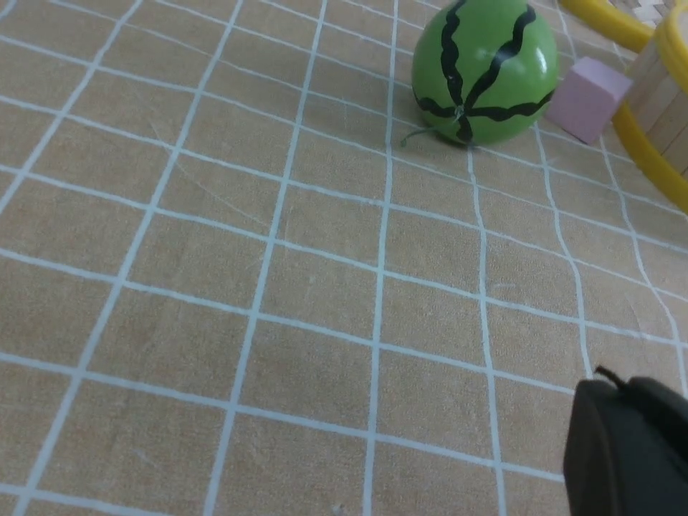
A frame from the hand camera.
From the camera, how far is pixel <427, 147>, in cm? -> 34.7
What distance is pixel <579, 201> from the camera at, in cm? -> 35.8
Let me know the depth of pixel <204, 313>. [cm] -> 23.2
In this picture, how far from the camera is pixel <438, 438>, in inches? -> 9.0
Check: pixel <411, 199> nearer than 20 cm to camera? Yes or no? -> no
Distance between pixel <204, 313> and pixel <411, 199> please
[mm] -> 122
